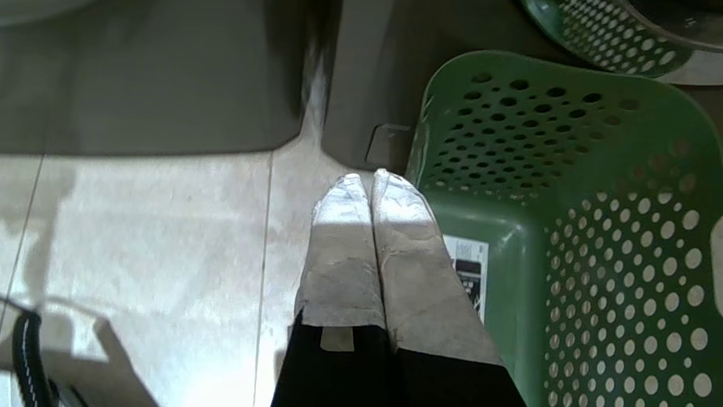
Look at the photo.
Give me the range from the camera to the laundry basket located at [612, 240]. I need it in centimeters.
64.1

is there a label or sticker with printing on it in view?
Yes, there's a white one with dark printing visible just right of the gripper fingers.

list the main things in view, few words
green baskets, grey bins or panels, tiled floor, gripper fingers, black cable

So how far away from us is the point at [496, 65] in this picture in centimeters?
52.0

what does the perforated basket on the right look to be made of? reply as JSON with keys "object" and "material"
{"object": "perforated basket", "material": "plastic"}

